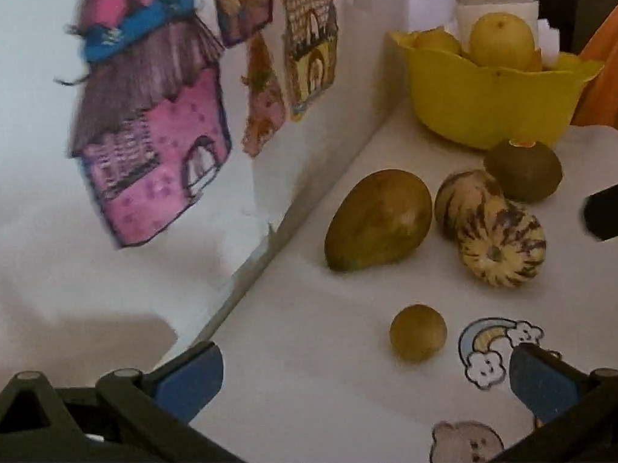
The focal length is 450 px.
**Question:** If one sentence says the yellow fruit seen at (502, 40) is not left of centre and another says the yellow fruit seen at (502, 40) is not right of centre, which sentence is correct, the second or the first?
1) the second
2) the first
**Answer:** 2)

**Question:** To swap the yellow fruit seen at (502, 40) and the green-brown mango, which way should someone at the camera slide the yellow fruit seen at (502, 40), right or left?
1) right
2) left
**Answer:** 2)

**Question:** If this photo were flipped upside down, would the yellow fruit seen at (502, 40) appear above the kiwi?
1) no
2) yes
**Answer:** 1)

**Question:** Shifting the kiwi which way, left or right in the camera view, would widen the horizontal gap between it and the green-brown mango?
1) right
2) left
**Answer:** 1)

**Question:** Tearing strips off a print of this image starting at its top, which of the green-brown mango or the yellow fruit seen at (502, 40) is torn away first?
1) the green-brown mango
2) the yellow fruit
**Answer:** 2)

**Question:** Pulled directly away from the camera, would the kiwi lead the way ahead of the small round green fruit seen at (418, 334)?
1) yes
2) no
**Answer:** 1)

